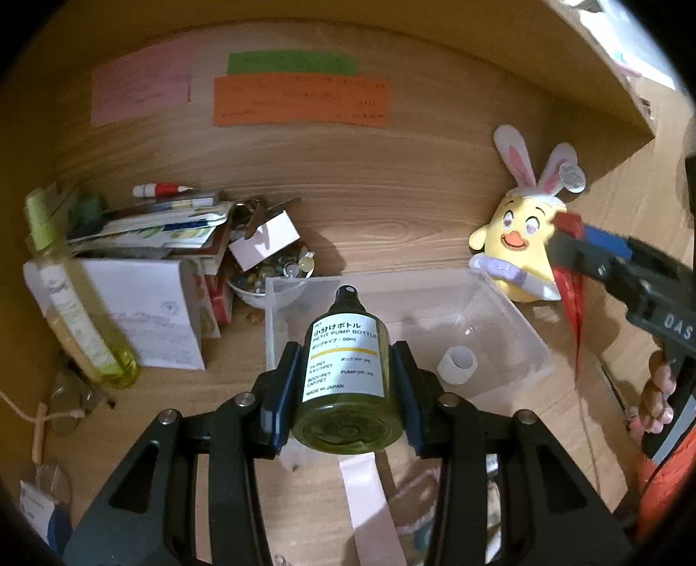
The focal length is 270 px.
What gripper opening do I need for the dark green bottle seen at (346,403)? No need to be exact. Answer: 32 mm
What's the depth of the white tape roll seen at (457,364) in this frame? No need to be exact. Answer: 261 mm
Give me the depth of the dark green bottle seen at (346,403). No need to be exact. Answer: 78 mm
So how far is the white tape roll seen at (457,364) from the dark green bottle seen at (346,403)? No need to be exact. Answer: 223 mm
